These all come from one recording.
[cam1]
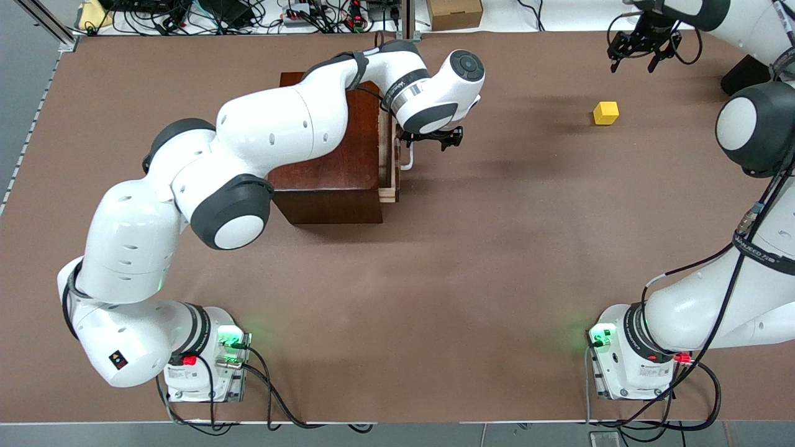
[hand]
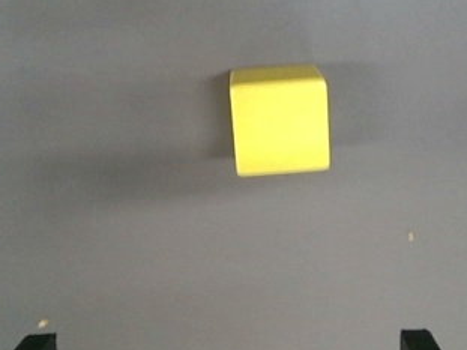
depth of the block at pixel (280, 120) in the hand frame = 30 cm.
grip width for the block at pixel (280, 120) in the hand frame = 5 cm.
